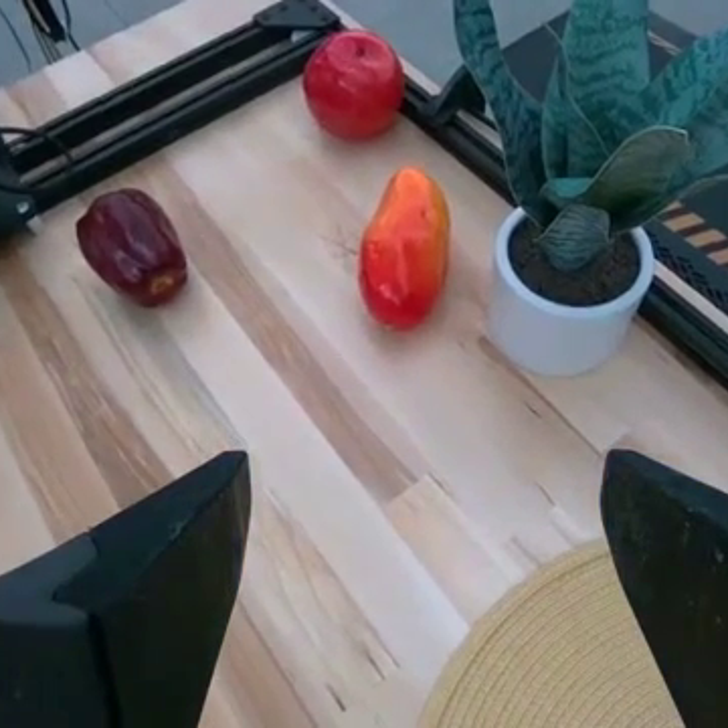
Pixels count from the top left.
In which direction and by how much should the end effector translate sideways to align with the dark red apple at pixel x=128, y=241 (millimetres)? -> It comes to 178 millimetres left.
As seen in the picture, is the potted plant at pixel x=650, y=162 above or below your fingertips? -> In the picture, the potted plant at pixel x=650, y=162 is above the fingertips.
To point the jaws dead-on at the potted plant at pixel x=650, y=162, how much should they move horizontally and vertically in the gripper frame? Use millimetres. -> It's 99 millimetres right and 40 millimetres up.
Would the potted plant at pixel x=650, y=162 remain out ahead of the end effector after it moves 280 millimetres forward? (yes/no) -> No.
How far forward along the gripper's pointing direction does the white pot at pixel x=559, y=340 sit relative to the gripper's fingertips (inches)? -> About 11.3 inches.
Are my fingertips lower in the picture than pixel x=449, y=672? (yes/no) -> No.
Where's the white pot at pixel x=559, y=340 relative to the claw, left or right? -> The answer is right.
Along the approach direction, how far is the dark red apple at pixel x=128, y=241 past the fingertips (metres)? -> I'd say 0.361 metres.
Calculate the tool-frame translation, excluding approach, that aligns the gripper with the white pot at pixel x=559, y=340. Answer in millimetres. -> It's 105 millimetres right and 71 millimetres down in the gripper's frame.
